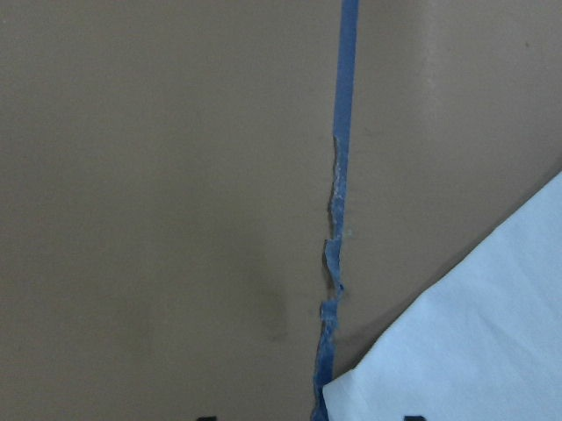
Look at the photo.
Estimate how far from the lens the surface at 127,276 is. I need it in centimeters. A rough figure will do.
20 centimeters
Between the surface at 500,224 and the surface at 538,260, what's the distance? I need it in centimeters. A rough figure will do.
3 centimeters
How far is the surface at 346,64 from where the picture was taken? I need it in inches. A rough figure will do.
9 inches
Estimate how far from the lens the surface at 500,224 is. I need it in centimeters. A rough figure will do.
24 centimeters
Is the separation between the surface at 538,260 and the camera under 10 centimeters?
No
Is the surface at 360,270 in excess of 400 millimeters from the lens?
No
